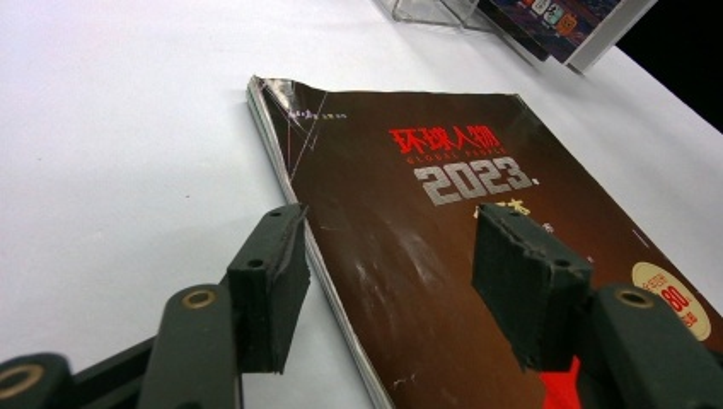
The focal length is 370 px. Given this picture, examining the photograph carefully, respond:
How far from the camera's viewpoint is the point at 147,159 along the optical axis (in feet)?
0.462

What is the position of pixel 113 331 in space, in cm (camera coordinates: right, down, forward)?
(-7.0, 3.6, 10.3)

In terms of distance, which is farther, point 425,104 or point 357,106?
point 425,104

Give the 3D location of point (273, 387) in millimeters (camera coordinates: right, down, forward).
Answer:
(-26, 54, 109)

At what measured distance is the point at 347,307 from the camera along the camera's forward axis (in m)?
0.125

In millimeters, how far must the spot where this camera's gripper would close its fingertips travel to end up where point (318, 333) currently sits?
44

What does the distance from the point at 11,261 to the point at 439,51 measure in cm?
28.5

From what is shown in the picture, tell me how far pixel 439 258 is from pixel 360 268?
3.7cm

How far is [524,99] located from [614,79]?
0.210m

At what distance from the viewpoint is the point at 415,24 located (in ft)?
1.017

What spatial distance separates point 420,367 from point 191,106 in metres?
0.144

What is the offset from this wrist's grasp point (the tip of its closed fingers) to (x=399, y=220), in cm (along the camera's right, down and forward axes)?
(0.7, -0.1, 4.6)

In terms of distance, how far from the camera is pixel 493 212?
3.73 inches

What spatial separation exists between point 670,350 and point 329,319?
9.6 centimetres

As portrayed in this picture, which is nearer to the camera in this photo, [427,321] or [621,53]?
[427,321]

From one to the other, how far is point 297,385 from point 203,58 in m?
0.162

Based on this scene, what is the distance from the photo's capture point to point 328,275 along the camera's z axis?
0.428 feet

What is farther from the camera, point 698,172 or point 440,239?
point 698,172

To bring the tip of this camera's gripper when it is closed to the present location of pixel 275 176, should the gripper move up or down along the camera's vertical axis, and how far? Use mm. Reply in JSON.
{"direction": "up", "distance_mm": 20}

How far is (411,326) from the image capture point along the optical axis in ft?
0.431

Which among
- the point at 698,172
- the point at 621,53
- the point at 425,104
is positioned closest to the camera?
the point at 425,104

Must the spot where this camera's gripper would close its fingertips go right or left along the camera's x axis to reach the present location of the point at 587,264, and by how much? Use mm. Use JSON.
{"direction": "right", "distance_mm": 33}

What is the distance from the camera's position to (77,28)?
0.555ft

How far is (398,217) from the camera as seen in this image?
161 mm

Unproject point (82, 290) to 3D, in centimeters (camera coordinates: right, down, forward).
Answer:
(-8.1, 2.5, 10.7)

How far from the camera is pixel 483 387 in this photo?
12.7 centimetres

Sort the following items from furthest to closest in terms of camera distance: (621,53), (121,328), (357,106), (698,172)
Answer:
(621,53) → (698,172) → (357,106) → (121,328)
